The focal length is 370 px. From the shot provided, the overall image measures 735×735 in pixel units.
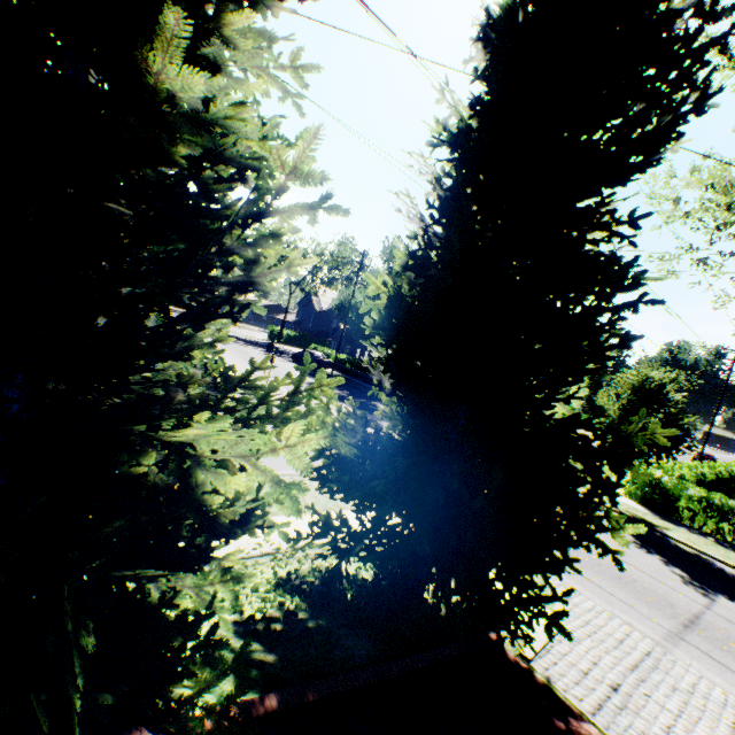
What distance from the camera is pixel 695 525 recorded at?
651 inches

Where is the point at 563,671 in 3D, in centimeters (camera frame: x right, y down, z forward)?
(314, 487, 589)

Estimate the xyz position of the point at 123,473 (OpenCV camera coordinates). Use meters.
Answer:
(-1.88, 0.82, 2.82)

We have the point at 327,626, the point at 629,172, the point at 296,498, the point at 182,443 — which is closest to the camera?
the point at 296,498

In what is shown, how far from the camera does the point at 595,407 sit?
76125 mm

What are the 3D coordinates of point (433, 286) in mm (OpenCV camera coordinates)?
(1122, -1376, 6246)

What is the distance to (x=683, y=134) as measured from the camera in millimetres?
4809

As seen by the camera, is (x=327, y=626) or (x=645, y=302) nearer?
(x=645, y=302)

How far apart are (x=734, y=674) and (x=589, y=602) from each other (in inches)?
95.9

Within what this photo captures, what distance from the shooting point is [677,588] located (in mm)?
9969

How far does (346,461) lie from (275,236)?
385 centimetres

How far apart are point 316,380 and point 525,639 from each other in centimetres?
396

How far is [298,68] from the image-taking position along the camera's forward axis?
115 inches

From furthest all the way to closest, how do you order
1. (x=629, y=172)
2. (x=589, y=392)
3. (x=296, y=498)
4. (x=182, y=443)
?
(x=589, y=392), (x=629, y=172), (x=182, y=443), (x=296, y=498)

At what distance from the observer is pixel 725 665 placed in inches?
282

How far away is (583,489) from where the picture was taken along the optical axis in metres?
17.5

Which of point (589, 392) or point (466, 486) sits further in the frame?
point (589, 392)

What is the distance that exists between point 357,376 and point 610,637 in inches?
1202

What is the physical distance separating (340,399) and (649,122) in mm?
20700

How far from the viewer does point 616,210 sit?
16.3 feet

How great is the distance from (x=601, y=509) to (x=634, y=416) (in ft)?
43.0

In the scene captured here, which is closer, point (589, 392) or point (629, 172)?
point (629, 172)

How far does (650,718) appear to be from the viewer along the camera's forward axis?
5410 mm
